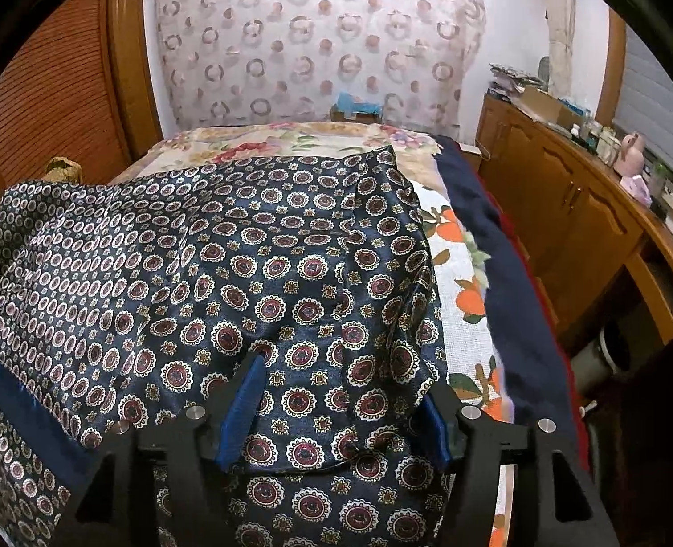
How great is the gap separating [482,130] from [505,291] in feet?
5.360

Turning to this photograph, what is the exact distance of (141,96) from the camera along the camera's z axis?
4.094ft

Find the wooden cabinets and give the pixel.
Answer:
[571, 209]

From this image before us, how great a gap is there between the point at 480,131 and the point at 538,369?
1.822 meters

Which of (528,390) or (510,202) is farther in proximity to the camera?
(510,202)

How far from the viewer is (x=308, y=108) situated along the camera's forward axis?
1668mm

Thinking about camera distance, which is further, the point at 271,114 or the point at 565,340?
the point at 271,114

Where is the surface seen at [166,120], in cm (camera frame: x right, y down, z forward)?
(-133.9, -124.1, 165.0)

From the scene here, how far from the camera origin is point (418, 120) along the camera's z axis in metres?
1.625

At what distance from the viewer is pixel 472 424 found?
0.217ft

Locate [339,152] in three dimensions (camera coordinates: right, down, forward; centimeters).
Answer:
(1.2, -43.9, 93.5)

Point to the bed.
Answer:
[464, 271]

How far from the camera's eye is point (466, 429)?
0.067 meters

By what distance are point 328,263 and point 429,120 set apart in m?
1.894

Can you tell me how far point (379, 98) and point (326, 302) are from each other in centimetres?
186.8

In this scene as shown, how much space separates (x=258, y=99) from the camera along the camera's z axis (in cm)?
161.5

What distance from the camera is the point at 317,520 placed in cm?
7.7

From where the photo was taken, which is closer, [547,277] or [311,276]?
[311,276]

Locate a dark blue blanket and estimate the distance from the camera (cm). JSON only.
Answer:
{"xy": [504, 271], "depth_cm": 55.5}

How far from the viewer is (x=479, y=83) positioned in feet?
4.479
